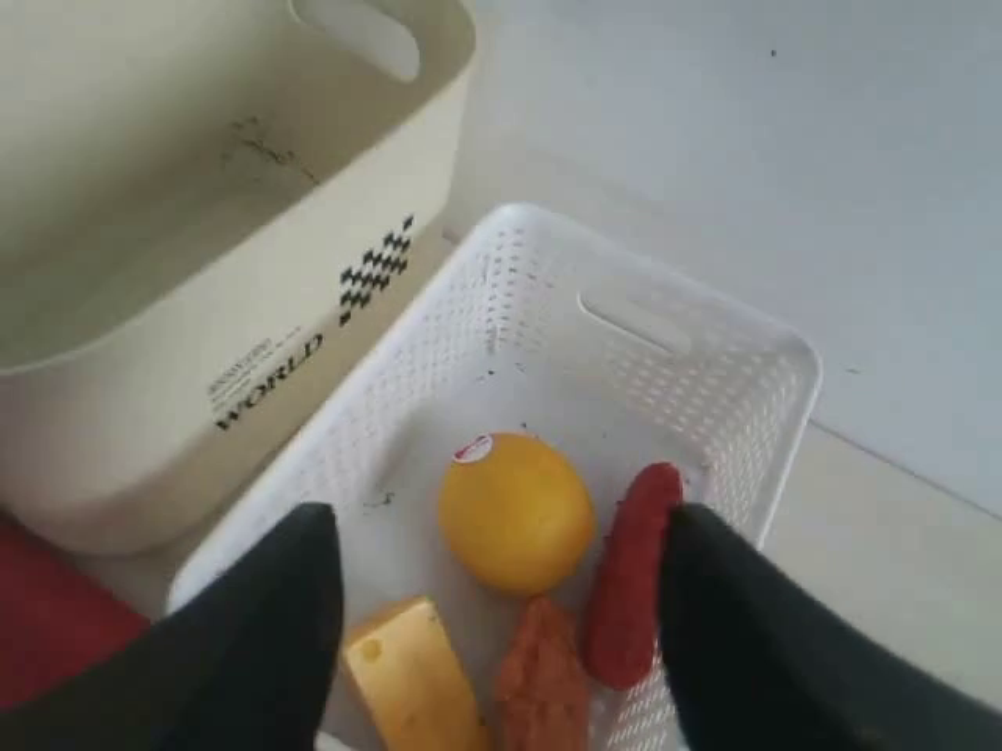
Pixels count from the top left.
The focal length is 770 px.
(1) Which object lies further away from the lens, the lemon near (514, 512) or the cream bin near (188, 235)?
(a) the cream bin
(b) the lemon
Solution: (a)
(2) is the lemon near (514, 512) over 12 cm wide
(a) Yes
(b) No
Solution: (b)
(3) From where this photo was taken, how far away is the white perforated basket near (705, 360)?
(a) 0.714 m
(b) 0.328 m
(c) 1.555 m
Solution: (b)
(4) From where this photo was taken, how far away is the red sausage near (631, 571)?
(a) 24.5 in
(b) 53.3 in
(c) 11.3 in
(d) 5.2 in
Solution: (c)
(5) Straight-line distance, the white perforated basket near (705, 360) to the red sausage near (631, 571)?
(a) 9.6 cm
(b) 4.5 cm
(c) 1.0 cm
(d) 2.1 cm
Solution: (a)
